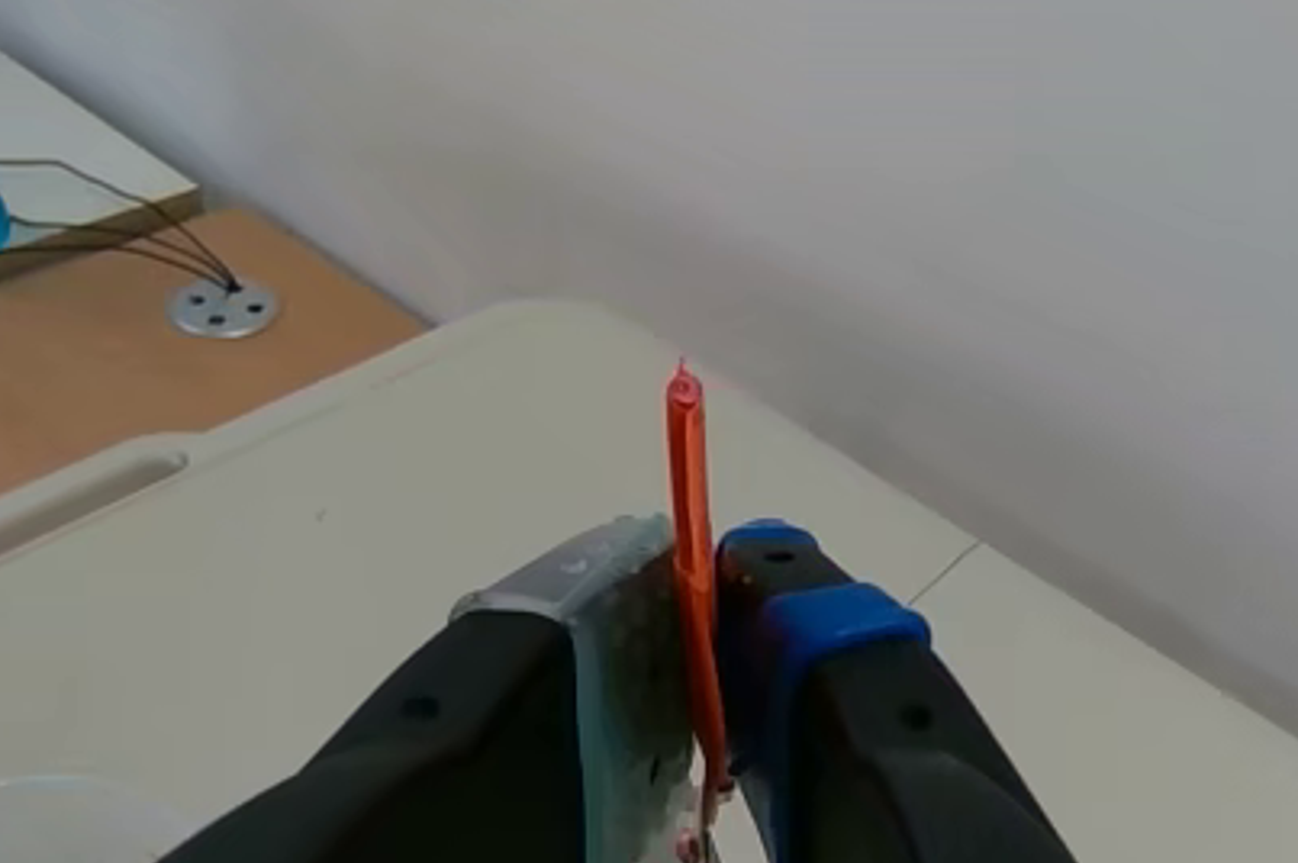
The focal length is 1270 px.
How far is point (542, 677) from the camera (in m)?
0.10
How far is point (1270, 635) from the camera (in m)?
0.67
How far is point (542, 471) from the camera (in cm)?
55.8
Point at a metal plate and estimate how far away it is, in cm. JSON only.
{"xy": [204, 304], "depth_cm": 93.6}
